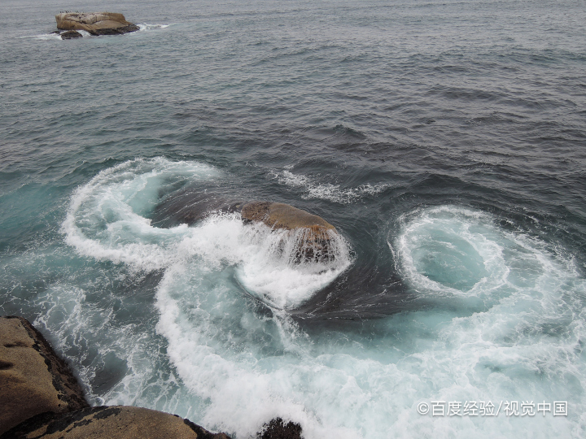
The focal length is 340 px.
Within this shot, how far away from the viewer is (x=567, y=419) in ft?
30.9

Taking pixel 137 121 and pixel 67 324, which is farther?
pixel 137 121

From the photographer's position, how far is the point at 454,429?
939cm

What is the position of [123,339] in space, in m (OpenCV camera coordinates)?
(-6.09, 4.31, 12.18)

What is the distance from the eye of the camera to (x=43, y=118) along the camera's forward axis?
2958 centimetres

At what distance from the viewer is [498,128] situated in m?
24.2

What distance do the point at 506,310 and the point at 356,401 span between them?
22.1ft

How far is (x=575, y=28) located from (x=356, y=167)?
167 feet

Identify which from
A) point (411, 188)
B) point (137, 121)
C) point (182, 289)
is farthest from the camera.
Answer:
point (137, 121)

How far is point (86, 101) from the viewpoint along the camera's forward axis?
33.0 metres

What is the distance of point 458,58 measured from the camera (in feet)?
129

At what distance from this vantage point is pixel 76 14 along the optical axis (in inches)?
2621

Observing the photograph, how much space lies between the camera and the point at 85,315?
13102mm

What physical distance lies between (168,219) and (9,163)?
1422 cm

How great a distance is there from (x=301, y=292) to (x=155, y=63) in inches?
1693

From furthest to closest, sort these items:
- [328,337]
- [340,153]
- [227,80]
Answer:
[227,80] → [340,153] → [328,337]

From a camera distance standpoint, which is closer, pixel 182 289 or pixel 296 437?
pixel 296 437

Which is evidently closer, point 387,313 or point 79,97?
point 387,313

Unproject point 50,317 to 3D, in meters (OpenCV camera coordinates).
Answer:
(-9.29, 3.75, 12.99)

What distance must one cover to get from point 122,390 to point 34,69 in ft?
158

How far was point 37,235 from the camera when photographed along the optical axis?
56.2 feet

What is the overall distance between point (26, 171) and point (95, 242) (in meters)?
10.9

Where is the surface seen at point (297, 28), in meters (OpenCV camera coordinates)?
(0.84, -35.72, 63.56)
